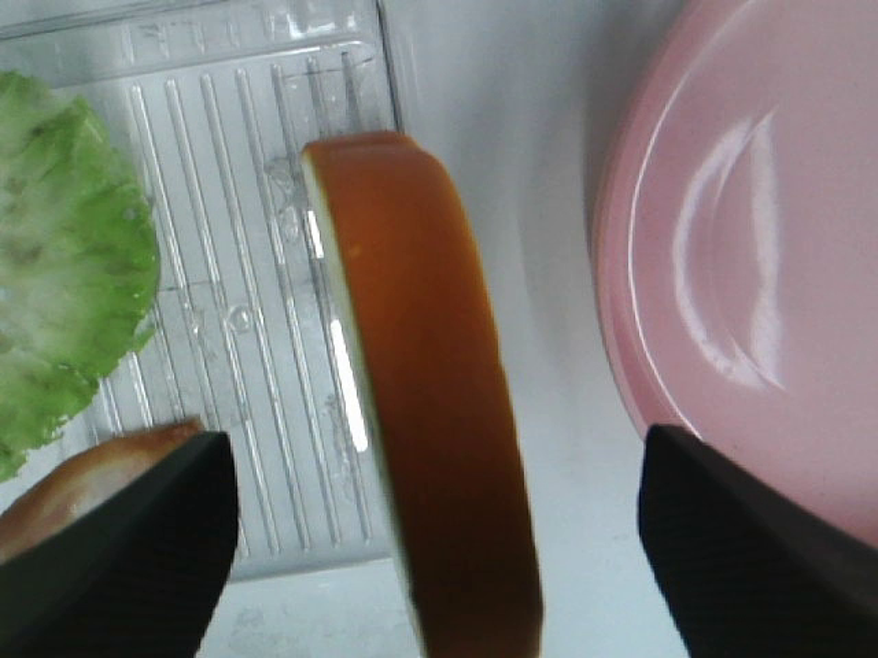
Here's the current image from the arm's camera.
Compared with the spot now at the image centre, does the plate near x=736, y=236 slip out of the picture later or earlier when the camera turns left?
earlier
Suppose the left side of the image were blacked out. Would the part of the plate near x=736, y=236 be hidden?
no
